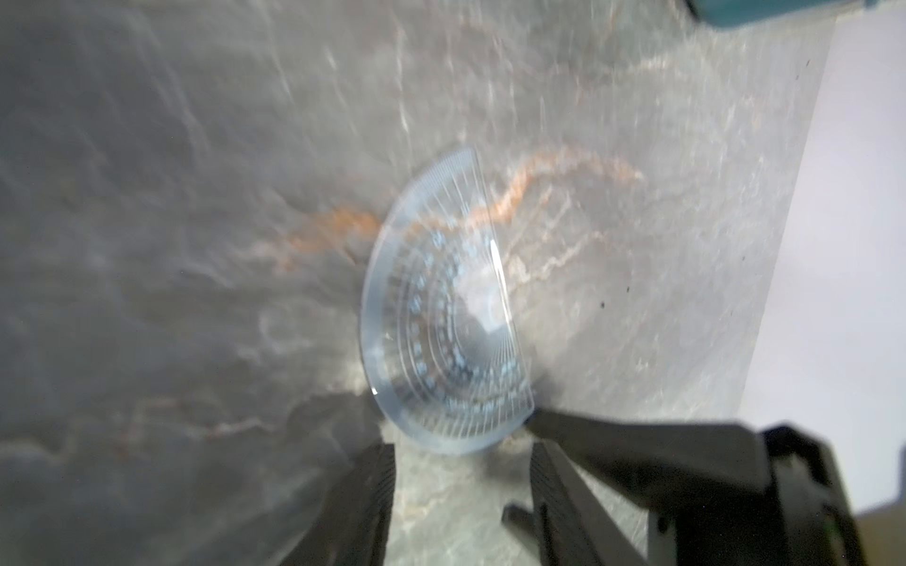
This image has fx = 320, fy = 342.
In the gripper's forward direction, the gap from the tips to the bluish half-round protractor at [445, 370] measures 0.020 m.
